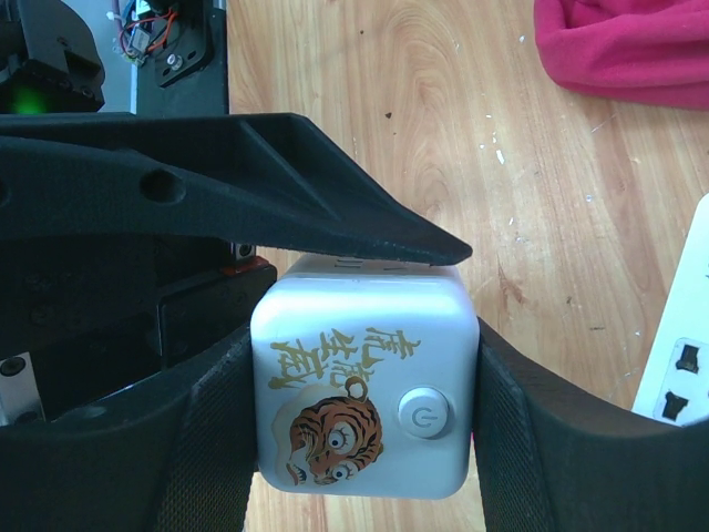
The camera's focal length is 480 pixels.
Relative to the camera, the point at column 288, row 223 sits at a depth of 12 cm.
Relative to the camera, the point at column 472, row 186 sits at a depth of 27 cm.
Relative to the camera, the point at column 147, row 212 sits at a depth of 11 cm.
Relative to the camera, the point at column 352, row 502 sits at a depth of 28 cm.
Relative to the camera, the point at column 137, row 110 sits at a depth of 48 cm.
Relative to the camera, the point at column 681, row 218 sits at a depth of 21 cm.
